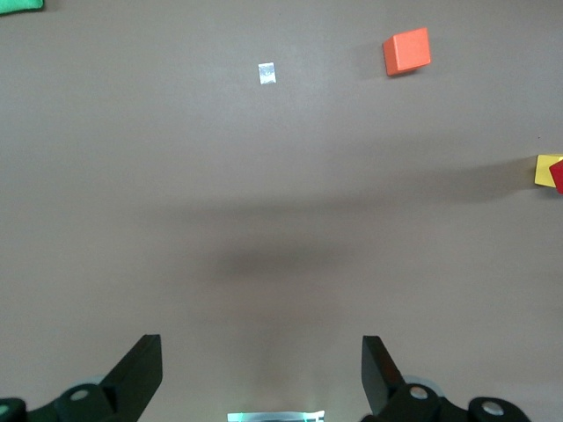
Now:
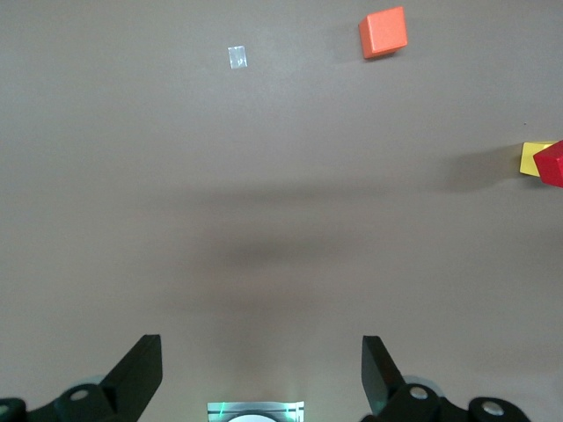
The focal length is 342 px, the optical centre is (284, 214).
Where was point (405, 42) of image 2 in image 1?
[428, 61]
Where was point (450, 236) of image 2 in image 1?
[468, 246]
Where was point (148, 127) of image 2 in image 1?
[178, 140]
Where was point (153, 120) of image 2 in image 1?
[183, 132]
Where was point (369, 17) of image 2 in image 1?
[395, 37]
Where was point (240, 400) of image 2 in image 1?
[260, 410]
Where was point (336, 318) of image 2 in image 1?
[357, 327]
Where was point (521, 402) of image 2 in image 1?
[538, 411]
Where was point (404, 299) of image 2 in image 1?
[423, 307]
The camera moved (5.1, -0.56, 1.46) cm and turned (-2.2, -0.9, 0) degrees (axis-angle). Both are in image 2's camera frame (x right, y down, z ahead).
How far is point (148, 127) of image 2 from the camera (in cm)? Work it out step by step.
In image 1: (178, 140)
Lens distortion: small
Corrected for the turn = (178, 140) rotated by (2.2, 0.9, 0) degrees = (183, 127)
Parallax in x = 183 - 148 = 35 px
Pixels from centre = 183 - 284 = -101 px
Depth = (focal length * move right - pixels from centre * move ahead) / parallax = (342 * 5.1 - (-101) * 1.46) / 35 = (1744.2 - (-147.46)) / 35 = 1891.66 / 35 = 54.0 cm
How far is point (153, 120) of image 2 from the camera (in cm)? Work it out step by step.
In image 1: (183, 132)
Lens distortion: small
Corrected for the turn = (183, 132) rotated by (2.2, 0.9, 0) degrees = (188, 118)
Parallax in x = 188 - 153 = 35 px
Pixels from centre = 188 - 284 = -96 px
Depth = (focal length * move right - pixels from centre * move ahead) / parallax = (342 * 5.1 - (-96) * 1.46) / 35 = (1744.2 - (-140.16)) / 35 = 1884.36 / 35 = 53.8 cm
